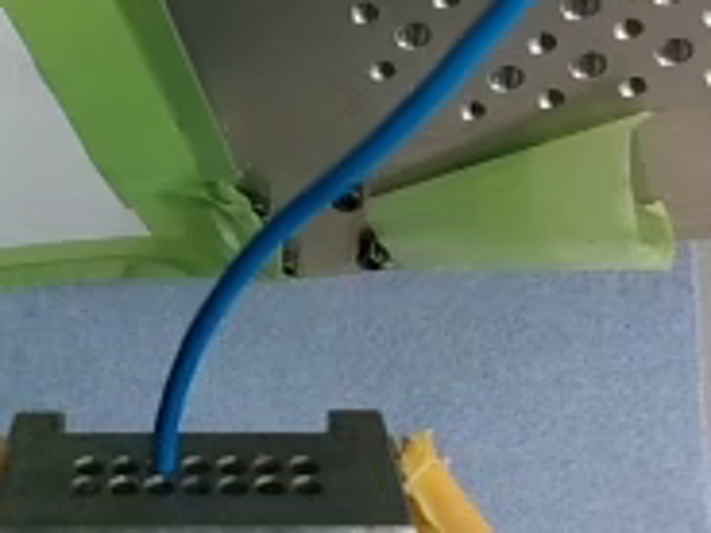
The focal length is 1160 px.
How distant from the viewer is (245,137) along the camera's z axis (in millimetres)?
342

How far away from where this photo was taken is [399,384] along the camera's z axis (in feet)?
1.570

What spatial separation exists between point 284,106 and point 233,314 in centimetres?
13.6

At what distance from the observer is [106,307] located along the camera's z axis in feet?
1.451

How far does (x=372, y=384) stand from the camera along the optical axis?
47.8 cm

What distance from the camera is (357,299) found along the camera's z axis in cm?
44.8

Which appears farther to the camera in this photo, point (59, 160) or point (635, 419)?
point (635, 419)

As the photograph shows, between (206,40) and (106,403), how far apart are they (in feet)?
0.692

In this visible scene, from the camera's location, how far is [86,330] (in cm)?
44.9

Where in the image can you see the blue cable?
(318, 202)

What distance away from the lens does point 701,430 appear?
1.631 ft

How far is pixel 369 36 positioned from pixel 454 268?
9.6 centimetres

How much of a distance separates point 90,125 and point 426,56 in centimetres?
10.1

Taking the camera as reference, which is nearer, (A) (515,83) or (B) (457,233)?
(A) (515,83)

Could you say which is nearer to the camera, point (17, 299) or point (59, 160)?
point (59, 160)

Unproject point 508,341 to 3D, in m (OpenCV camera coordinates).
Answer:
(0.058, 0.029, 0.464)

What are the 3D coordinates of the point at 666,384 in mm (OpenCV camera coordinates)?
(120, 47, 479)

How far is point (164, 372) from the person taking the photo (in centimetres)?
46.6
